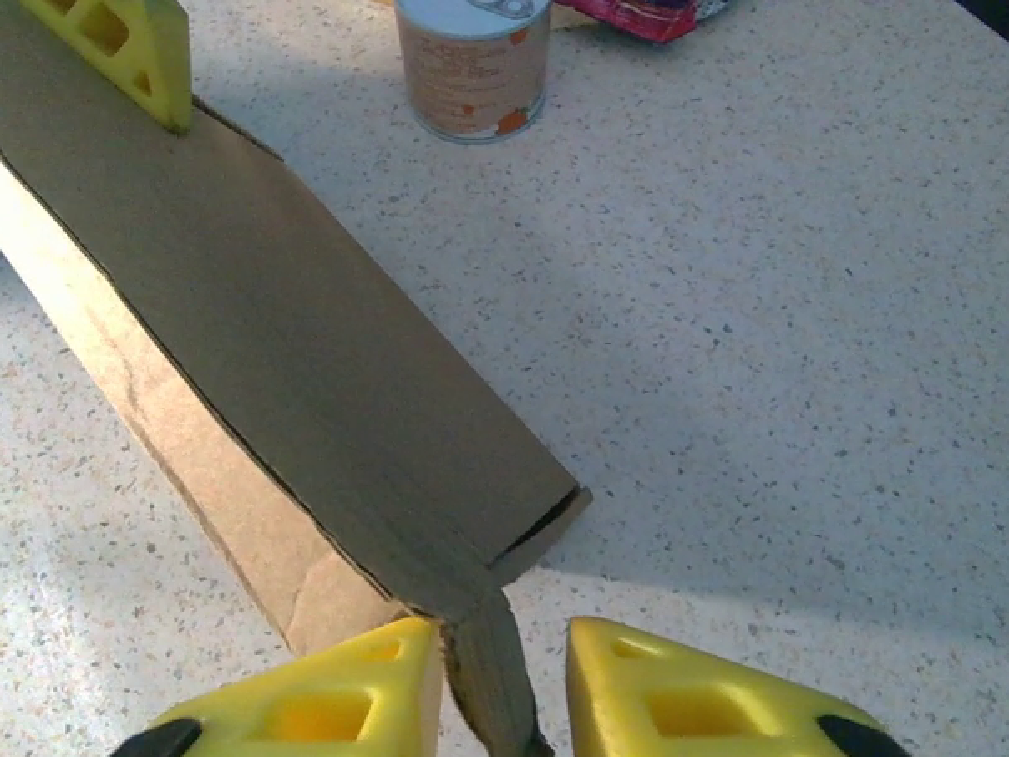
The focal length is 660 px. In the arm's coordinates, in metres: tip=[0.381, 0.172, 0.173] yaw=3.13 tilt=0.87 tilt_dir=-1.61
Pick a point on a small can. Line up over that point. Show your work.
Small can: at (475, 54)
Spot straight below the gripper: (487, 674)
Gap right in the image: about -0.006 m
Gap up in the image: about 0.252 m
Image right, in the arm's axes = (cos(yaw), sin(yaw)) = (cos(3.13), sin(3.13)) = (-1.000, 0.012)
Image up, in the arm's axes = (-sin(yaw), cos(yaw)) = (-0.012, -1.000)
Move = gap right * image right + gap up * image up = -0.006 * (-1.000, 0.012) + 0.252 * (-0.012, -1.000) = (0.003, -0.252) m
Target = tip + move = (0.381, 0.172) + (0.003, -0.252) = (0.384, -0.080) m
Length of the move = sqrt(0.003^2 + (-0.252)^2) = 0.252 m
Already lined up (within 0.02 m)? 0.252 >= 0.02, so no
